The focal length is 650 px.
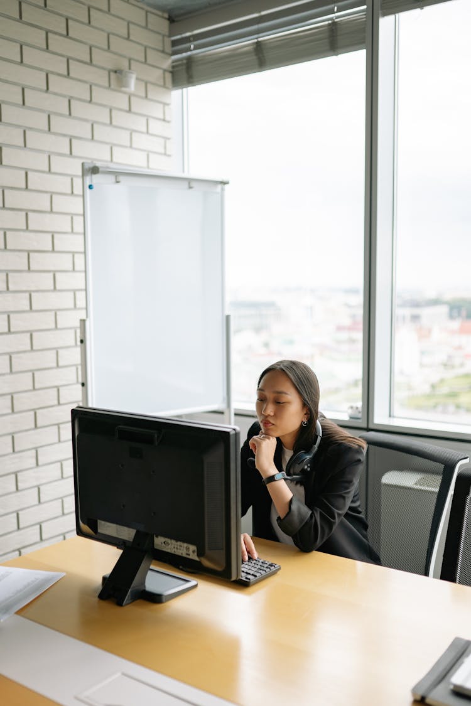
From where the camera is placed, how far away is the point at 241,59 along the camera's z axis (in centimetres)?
342

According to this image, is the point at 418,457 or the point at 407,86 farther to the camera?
the point at 407,86

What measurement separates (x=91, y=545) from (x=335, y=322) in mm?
1785

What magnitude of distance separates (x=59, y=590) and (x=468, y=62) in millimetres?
2560

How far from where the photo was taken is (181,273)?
3.21 metres

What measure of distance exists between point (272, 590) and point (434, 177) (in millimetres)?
2046

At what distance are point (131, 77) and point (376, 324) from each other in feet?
5.75

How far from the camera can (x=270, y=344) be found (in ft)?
11.6

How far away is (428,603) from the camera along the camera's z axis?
146 cm

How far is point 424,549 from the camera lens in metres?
1.87

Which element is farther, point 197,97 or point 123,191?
point 197,97

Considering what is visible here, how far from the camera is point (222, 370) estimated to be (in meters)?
3.37

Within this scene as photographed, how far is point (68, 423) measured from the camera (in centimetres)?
313

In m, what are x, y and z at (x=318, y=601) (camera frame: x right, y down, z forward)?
(0.19, 0.56, 1.47)

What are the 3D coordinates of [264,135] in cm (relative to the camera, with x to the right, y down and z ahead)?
(15, -114, 344)

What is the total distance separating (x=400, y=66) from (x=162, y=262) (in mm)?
1393

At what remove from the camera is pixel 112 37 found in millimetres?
3271

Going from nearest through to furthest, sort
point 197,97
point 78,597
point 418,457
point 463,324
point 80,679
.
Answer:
point 80,679, point 78,597, point 418,457, point 463,324, point 197,97

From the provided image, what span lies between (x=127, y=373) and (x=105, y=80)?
1.49m

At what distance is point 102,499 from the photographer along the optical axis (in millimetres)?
1580

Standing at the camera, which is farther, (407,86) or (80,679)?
(407,86)

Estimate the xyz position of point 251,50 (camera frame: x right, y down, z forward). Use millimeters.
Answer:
(82, -1556, 3361)

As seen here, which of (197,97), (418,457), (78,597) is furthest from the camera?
(197,97)
